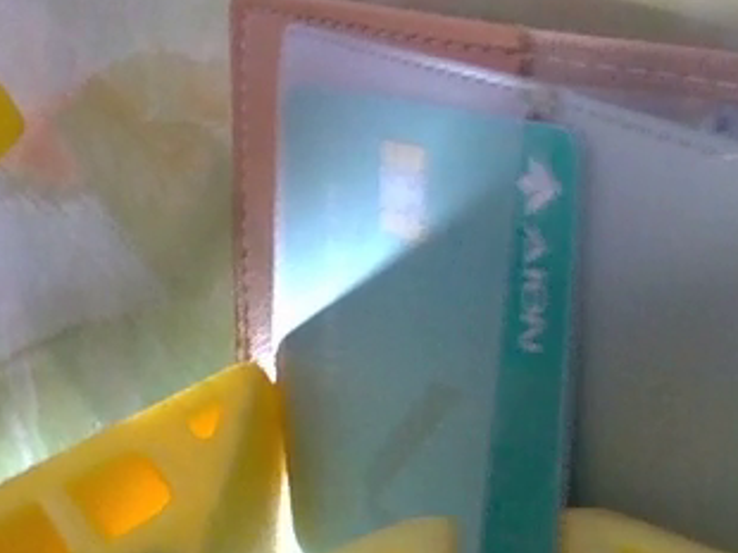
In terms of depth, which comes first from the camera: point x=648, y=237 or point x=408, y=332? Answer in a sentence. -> Point x=648, y=237 is nearer.
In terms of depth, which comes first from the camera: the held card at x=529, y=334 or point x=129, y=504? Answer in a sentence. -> The held card at x=529, y=334 is nearer.
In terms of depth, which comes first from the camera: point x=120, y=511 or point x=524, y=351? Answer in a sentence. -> Point x=524, y=351 is nearer.
